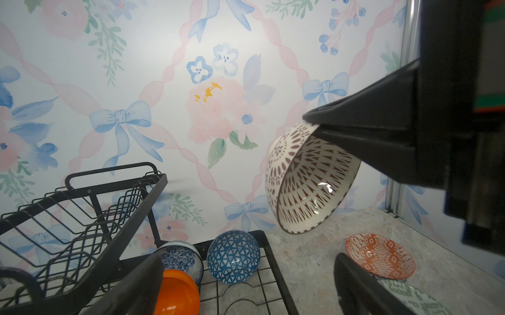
- If the hand keeps moving straight where it points, how far until the fingertips are level with the blue geometric bowl at (234, 250)?
- 9.3 inches.
- How big a vertical shift, in the gripper's own frame, aims the gripper at the orange bowl at (177, 295)?
- Down: 10.5 inches.
- How far off is the orange bowl at (177, 295) from whoever took this picture?
- 12.9 inches.
- Estimate the straight-line distance from the gripper tips to the blue-white floral bowl at (179, 255).
- 15.1 inches.
- Which horizontal and vertical shift centers the end effector on the dish rack at (83, 279)?
- Left: 4.9 inches, down: 1.9 inches.
- The blue geometric bowl at (234, 250), relative to the gripper: left side or right side?
- Left.
- How far to the side of the end effector does the orange bowl at (177, 295) lie?
- Left: 5.1 inches.
